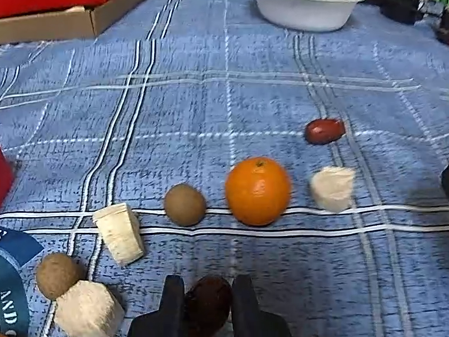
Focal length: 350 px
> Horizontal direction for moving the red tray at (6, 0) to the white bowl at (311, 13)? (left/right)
right
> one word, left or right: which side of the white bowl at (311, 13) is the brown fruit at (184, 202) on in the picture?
left
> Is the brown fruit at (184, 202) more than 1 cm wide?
yes
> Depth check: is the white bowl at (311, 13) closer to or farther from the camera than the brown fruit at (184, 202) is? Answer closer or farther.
farther
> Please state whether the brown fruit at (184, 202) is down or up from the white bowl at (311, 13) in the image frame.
down
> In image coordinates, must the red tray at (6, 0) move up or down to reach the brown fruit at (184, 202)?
down
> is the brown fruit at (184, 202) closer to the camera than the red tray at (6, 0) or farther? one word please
closer
